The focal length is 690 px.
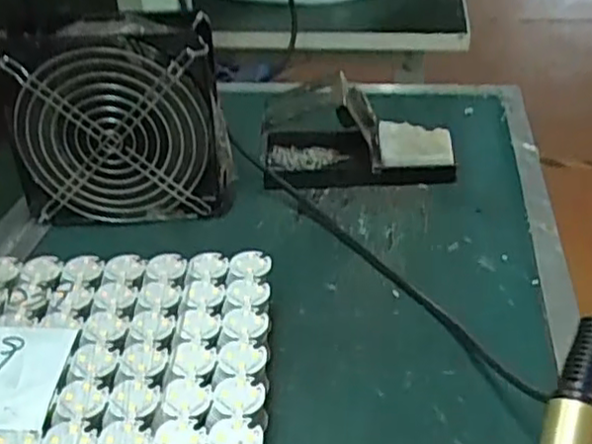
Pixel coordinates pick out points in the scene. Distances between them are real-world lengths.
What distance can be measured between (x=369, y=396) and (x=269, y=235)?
0.597 feet

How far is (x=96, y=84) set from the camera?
48.0cm

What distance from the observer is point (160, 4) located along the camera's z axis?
667 millimetres

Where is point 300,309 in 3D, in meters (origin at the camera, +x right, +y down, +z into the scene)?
(0.003, 0.058, 0.461)

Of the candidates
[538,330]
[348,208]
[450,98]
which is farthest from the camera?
[450,98]

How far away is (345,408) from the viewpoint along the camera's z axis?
1.263 feet

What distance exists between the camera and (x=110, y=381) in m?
0.340

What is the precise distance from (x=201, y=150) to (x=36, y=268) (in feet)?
0.507

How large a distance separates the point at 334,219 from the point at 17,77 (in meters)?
0.248

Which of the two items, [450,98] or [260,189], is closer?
[260,189]

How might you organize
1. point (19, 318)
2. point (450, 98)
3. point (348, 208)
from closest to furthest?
point (19, 318) → point (348, 208) → point (450, 98)

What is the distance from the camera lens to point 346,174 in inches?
22.61

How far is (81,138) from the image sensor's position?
50.4 cm

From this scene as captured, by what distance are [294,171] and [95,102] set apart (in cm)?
17.4

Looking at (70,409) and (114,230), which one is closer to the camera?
(70,409)

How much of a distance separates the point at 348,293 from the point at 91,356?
184mm

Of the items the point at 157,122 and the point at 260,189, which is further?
the point at 260,189

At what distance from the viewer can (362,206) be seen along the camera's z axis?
55.0 centimetres

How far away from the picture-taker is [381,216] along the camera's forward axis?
0.538 metres

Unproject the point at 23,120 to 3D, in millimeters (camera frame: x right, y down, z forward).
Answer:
(-196, -73, 497)

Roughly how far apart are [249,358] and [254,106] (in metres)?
0.441

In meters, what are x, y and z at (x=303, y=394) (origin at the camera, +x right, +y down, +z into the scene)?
(0.005, 0.098, 0.393)

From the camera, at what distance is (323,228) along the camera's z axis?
20.67 inches
